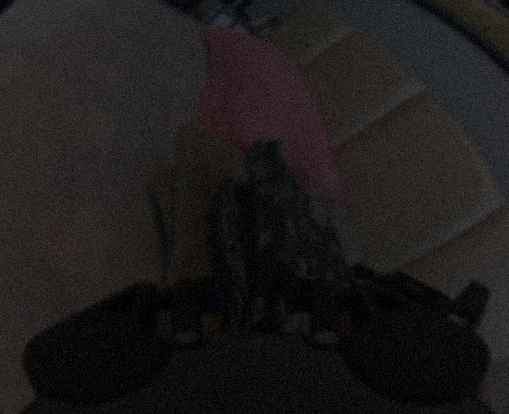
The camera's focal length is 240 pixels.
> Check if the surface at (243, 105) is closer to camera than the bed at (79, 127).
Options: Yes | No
No
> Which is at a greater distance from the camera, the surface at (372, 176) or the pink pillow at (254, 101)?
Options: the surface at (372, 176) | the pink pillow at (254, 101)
the surface at (372, 176)
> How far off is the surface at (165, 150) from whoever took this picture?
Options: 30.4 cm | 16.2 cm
30.4 cm
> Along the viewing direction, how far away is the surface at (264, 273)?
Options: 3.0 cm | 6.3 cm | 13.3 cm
13.3 cm
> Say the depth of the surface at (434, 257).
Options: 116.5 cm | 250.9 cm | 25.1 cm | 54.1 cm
54.1 cm
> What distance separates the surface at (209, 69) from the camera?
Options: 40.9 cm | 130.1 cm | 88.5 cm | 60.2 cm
60.2 cm
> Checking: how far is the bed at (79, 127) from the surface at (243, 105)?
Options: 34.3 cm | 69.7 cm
34.3 cm
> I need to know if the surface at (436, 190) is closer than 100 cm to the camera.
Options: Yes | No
Yes
